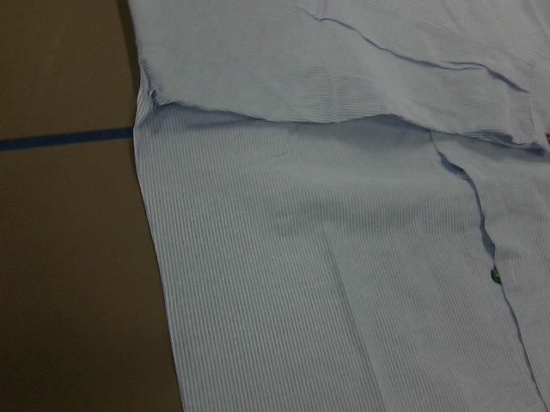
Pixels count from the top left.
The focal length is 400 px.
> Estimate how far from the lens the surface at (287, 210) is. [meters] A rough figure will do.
0.32 m
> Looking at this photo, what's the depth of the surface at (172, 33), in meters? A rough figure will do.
0.36 m
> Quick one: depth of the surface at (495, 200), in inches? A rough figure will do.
14 in
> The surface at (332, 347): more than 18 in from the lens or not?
No
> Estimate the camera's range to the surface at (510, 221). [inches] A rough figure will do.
14 in
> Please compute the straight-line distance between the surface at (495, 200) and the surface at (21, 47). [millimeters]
425 mm
